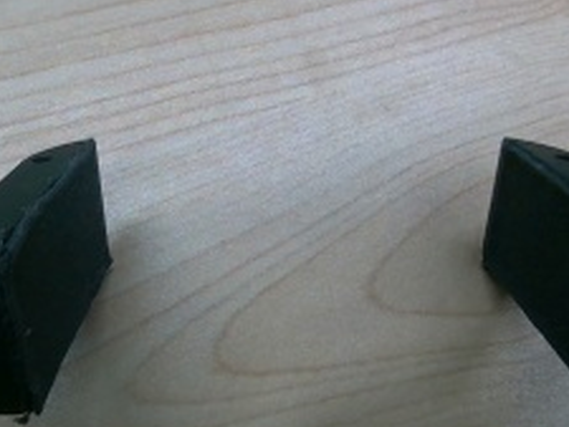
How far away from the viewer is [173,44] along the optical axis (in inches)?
4.81

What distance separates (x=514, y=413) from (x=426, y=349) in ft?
0.06

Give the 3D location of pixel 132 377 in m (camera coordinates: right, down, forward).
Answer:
(-0.026, 0.028, 0.094)

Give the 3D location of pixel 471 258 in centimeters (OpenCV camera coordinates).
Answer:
(3.5, 0.9, 10.6)

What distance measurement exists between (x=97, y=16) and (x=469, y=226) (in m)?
0.09

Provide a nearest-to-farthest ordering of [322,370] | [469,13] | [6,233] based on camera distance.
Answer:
[6,233], [322,370], [469,13]

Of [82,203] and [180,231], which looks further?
[180,231]

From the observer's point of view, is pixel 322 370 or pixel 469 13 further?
pixel 469 13

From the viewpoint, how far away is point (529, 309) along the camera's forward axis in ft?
0.27

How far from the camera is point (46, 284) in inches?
2.89

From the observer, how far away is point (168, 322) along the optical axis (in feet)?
0.32

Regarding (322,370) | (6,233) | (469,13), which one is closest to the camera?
(6,233)

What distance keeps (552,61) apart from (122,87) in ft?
0.32

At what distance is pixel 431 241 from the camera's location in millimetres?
107

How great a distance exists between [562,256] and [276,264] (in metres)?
0.05

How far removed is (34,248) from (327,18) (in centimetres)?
8.7

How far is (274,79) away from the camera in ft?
0.39

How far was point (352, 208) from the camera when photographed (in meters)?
0.11

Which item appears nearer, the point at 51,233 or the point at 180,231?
the point at 51,233

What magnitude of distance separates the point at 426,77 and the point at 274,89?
0.03 metres

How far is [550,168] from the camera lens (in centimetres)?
7.8

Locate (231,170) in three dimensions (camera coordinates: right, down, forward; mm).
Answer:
(-11, -9, 111)

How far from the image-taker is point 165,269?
0.10 m
